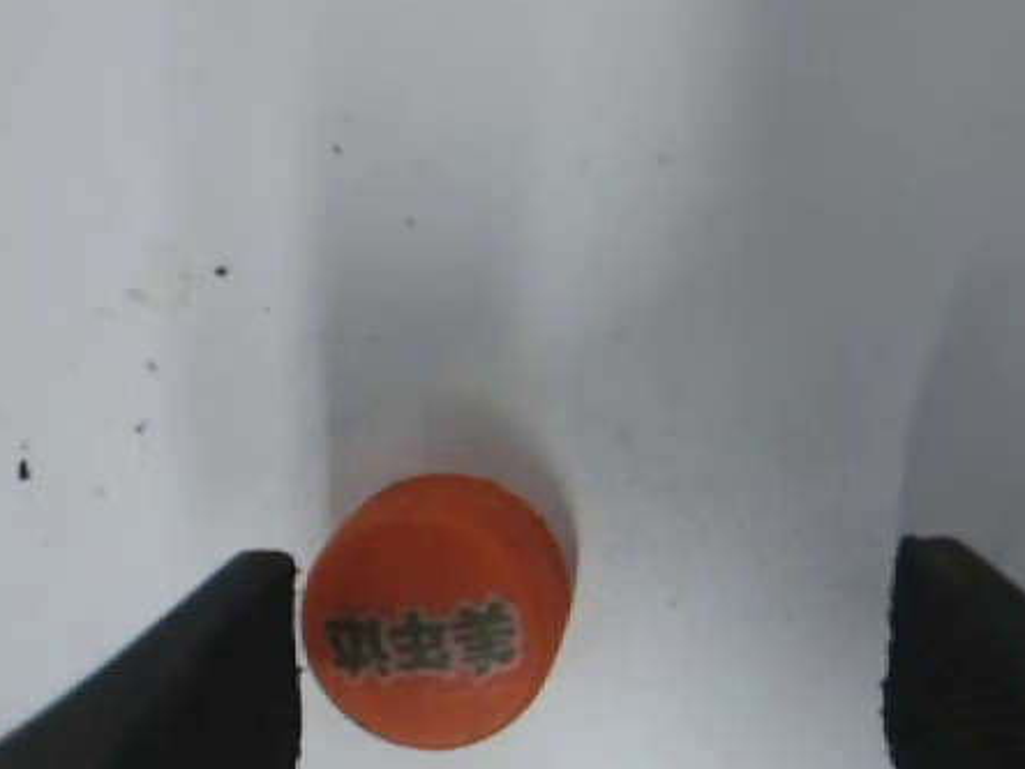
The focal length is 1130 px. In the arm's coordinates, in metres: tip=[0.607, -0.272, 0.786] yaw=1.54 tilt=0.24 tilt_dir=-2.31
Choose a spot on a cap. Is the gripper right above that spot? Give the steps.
Cap: pixel (437, 608)
Spot straight below the gripper: (612, 590)
Gap right in the image ≈ -0.017 m
Gap up in the image ≈ 0.002 m
Image right, in the arm's axes = (cos(yaw), sin(yaw)) = (cos(1.54), sin(1.54)) = (0.031, 1.000)
Image up, in the arm's axes = (-sin(yaw), cos(yaw)) = (-1.000, 0.031)
Move = gap right * image right + gap up * image up = -0.017 * (0.031, 1.000) + 0.002 * (-1.000, 0.031) = (-0.003, -0.017) m
Target = tip + move = (0.607, -0.272) + (-0.003, -0.017) = (0.604, -0.289) m
Length of the move = sqrt((-0.003)^2 + (-0.017)^2) = 0.017 m
Lined up (within 0.02 m)? 0.017 < 0.02, so yes
